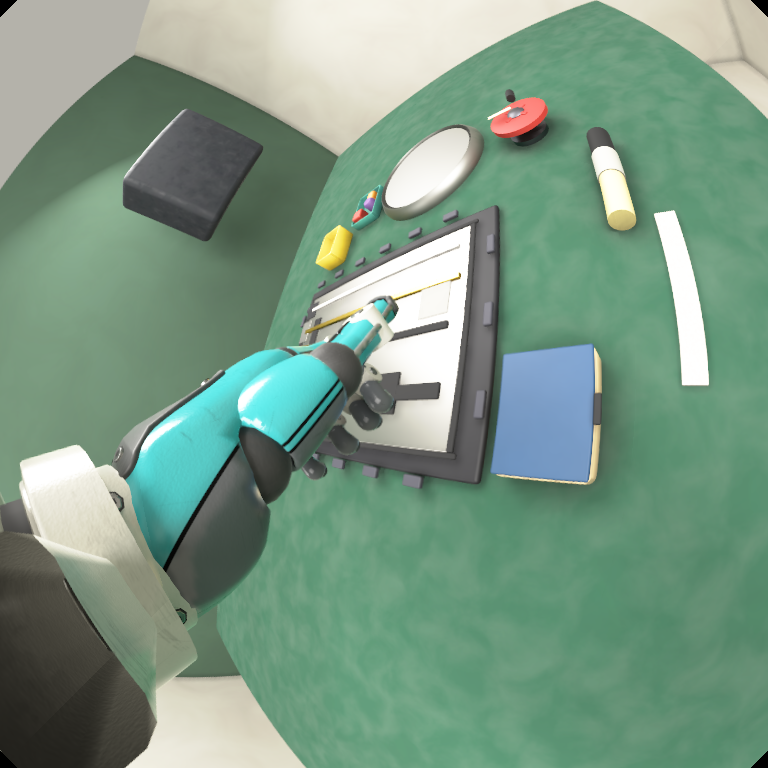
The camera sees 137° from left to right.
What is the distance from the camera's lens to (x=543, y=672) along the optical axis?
15.3 centimetres

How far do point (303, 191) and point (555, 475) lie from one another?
2.155 meters

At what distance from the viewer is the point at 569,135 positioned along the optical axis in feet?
0.892

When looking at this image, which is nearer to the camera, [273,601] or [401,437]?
[401,437]

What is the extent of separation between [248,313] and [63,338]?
977 millimetres

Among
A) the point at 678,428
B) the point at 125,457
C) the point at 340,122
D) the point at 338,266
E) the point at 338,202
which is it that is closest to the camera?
the point at 125,457

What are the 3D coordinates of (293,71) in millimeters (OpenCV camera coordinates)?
(-559, -1929, 1245)

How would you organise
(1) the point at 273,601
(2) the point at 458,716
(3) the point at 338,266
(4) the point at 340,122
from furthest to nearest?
(4) the point at 340,122
(3) the point at 338,266
(1) the point at 273,601
(2) the point at 458,716

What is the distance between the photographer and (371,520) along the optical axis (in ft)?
1.135

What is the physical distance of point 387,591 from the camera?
29.4cm

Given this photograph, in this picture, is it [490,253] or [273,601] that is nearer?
[490,253]

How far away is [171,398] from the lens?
49.79 inches

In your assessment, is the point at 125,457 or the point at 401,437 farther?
the point at 401,437

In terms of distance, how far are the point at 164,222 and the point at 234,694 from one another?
94.67 inches

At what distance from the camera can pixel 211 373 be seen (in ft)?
4.610

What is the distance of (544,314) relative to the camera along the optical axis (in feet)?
0.854

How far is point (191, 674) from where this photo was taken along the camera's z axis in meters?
1.044

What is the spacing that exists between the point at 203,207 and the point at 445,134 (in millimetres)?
952

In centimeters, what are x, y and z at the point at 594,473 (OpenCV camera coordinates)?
(14.5, 6.1, 18.1)

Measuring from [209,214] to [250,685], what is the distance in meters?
1.455

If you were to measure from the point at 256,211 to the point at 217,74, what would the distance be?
46.09 inches

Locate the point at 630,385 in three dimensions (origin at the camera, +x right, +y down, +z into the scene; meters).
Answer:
(0.182, 0.001, 0.187)

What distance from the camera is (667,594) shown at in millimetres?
117
